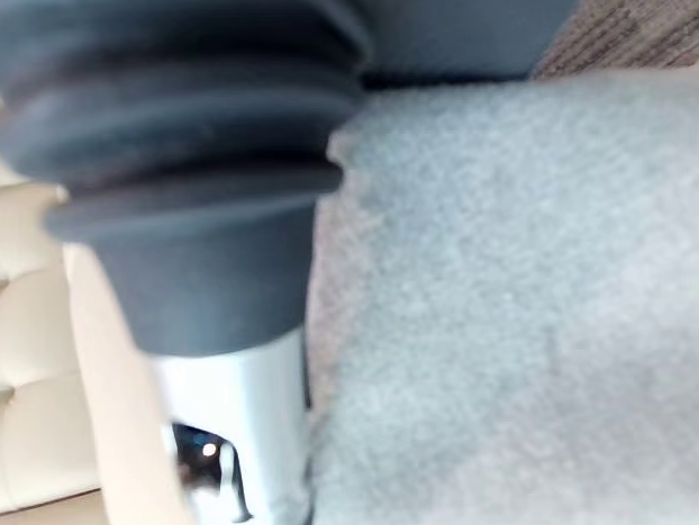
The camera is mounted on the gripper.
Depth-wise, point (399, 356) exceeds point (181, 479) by 4 cm.
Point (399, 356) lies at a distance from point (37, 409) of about 75 cm.
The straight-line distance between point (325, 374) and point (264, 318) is 5 cm.
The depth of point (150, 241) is 6 cm.
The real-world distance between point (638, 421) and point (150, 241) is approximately 14 cm.
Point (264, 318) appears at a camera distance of 7 cm.
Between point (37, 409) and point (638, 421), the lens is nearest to point (638, 421).
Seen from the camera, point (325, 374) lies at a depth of 11 cm.
